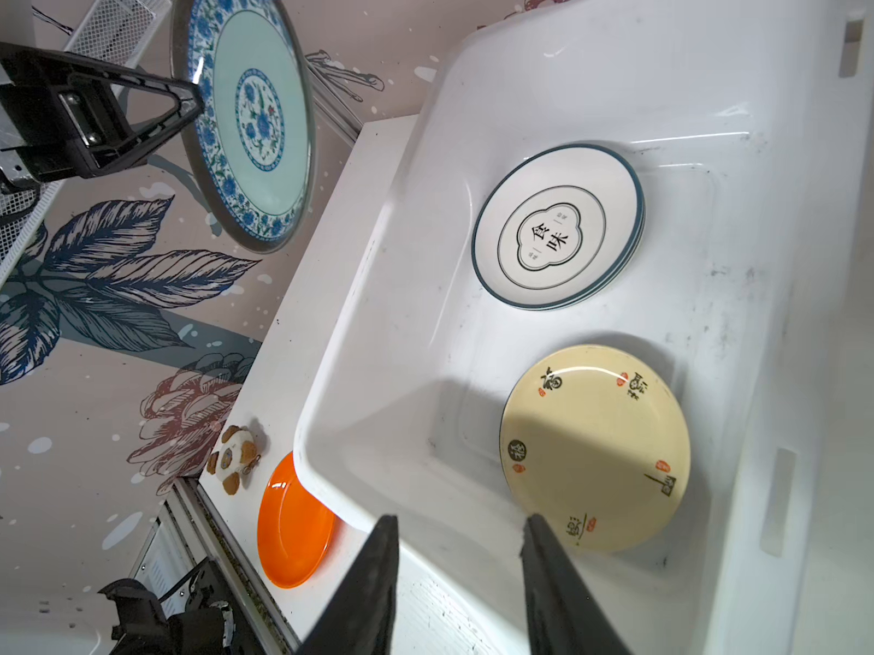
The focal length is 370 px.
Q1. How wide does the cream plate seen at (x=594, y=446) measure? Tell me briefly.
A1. Somewhere near 15.2 cm.

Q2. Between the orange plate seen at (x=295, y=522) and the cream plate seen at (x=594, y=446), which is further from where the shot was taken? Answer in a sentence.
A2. The orange plate sits farther back.

